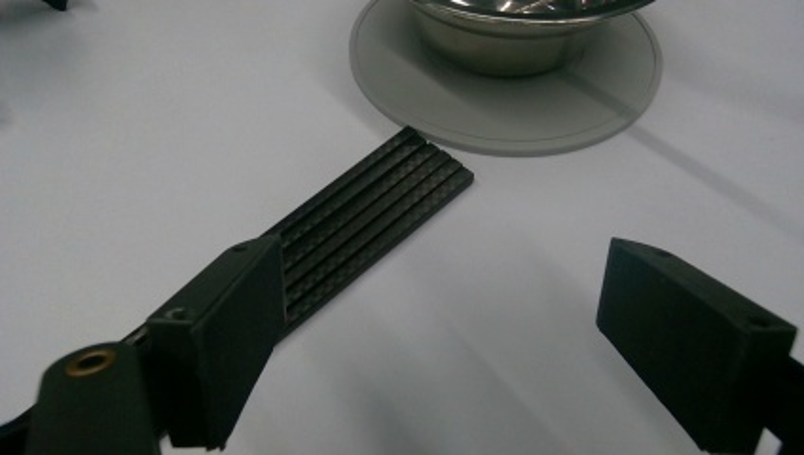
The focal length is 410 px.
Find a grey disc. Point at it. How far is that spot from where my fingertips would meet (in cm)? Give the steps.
Where the fingertips would meet: at (433, 251), depth ≈ 11.2 cm
Grey disc: at (545, 114), depth ≈ 18.6 cm
Ahead = object depth − fingertip depth = 18.6 − 11.2 = 7.4 cm
Right of the fingertips ≈ 5.6 cm
Down from the fingertips ≈ -5.7 cm
Distance = √(ahead² + right² + down²) = √(7.4² + 5.6² + (-5.7)²) = 10.9 cm
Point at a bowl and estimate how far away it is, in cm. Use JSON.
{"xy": [501, 36], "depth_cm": 16.5}
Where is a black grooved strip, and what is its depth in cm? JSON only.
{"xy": [349, 228], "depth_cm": 15.7}
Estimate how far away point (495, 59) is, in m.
0.18
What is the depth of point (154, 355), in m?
0.06
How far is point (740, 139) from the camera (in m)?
0.18
